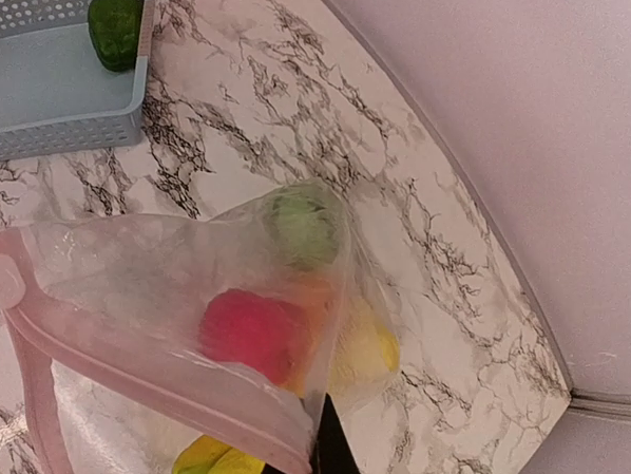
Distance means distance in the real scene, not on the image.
The distance of the spot at pixel [389, 192] from the spot at pixel [266, 74] is about 0.208 m.
In the comparison between the spot at pixel [389, 192] and the spot at pixel [38, 428], the closer to the camera is the spot at pixel [38, 428].
Looking at the spot at pixel [580, 422] and the spot at pixel [250, 154], the camera sits closer to the spot at pixel [250, 154].
Measured from the camera, the spot at pixel [552, 116] is 0.333 m away.
The spot at pixel [266, 74] appears at a camera distance of 0.411 m.
